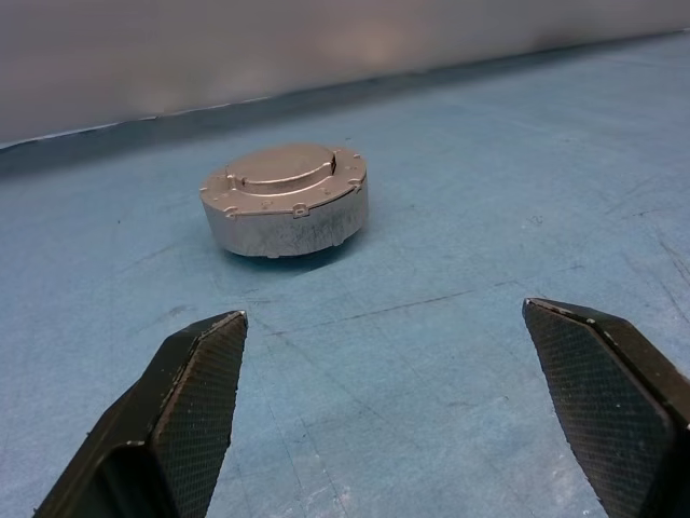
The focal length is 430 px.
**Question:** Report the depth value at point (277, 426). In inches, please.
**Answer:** 5.9 inches

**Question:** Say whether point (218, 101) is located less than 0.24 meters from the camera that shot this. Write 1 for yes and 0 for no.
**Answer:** 0

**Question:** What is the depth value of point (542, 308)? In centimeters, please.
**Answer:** 9.8 centimeters

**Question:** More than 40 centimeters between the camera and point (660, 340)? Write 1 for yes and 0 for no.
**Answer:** 0

